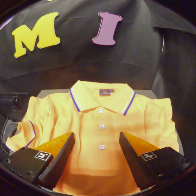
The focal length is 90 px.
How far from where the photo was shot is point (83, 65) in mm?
509

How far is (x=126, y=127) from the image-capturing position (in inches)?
5.87

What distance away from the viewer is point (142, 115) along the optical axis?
0.169m

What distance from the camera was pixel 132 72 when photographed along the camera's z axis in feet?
1.681

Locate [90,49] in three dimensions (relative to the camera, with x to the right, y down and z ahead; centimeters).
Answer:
(-4.2, -31.3, 43.6)

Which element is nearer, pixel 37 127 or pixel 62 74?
pixel 37 127

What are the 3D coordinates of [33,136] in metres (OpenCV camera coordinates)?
(-0.123, 0.084, 0.119)

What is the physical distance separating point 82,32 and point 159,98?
645 millimetres

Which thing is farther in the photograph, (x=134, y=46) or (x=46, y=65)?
(x=46, y=65)

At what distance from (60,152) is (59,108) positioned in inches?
5.00

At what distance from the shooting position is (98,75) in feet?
1.847

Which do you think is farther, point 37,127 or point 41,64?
point 41,64

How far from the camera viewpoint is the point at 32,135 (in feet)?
0.399

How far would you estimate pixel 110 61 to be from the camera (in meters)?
0.492

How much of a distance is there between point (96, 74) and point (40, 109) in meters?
0.448

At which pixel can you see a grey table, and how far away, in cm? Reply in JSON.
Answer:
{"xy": [48, 93], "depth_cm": 23.6}

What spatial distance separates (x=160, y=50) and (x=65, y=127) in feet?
1.953

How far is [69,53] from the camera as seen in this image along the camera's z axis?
438 mm

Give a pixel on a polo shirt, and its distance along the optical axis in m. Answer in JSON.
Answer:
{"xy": [96, 122], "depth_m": 0.159}
